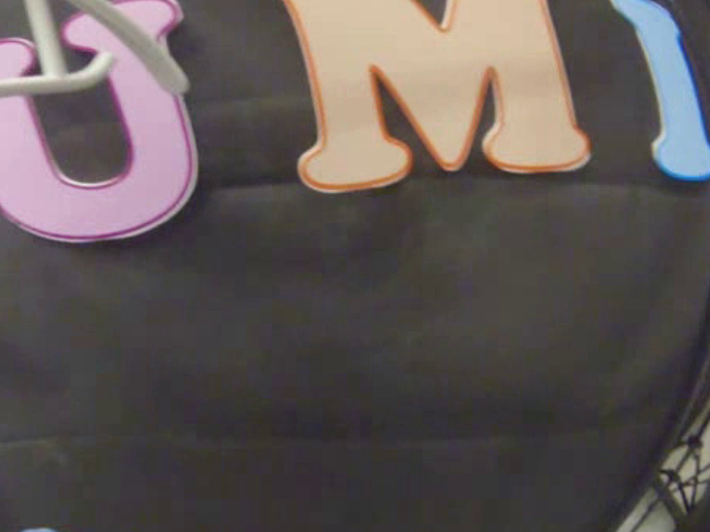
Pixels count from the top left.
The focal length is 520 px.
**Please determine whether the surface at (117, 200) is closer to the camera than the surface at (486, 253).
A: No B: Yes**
B: Yes

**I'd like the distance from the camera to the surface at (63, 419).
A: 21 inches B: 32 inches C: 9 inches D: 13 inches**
A: 21 inches

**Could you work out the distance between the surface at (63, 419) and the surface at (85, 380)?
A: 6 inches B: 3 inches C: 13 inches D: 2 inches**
B: 3 inches

